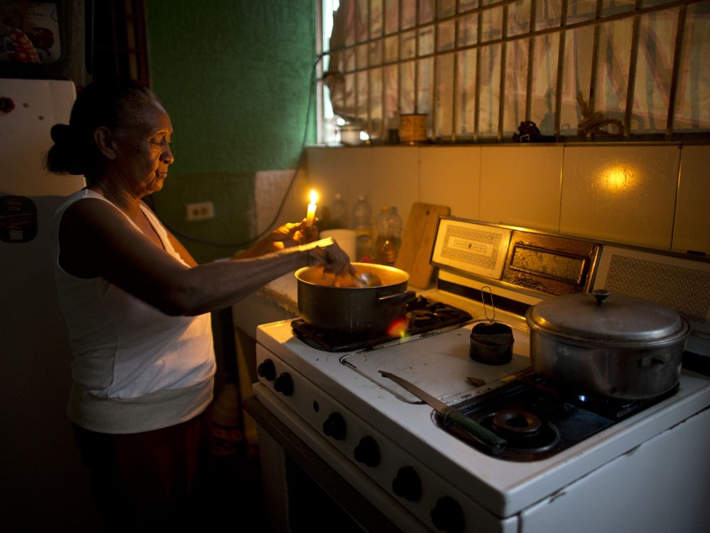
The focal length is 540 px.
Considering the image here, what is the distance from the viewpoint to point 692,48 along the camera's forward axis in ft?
4.46

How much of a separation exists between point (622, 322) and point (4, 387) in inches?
67.4

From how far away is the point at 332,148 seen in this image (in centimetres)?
254

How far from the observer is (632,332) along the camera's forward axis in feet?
3.17

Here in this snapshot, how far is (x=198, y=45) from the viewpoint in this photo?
2.37 meters

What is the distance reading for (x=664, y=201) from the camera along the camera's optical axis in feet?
4.43

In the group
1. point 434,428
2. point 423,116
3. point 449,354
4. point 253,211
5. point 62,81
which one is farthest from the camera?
point 253,211

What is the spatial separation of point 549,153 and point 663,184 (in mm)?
338

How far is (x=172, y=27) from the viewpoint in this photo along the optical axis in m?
2.30

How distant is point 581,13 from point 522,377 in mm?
1106

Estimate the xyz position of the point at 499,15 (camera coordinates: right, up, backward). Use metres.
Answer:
(0.48, 0.84, -1.81)

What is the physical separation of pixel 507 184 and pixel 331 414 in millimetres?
964

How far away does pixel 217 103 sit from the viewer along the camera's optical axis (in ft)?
8.08

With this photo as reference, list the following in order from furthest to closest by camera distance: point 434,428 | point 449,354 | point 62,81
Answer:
point 62,81
point 449,354
point 434,428

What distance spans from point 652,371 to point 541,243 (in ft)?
1.87

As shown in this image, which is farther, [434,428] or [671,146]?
[671,146]

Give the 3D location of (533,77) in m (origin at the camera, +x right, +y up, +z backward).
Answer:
(0.58, 0.61, -1.75)

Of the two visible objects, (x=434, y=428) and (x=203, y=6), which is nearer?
(x=434, y=428)

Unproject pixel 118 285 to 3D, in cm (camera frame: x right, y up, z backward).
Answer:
(-47, -4, -107)

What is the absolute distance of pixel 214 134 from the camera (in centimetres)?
248

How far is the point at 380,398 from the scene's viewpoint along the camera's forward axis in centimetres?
107

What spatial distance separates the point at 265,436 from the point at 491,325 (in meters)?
0.71
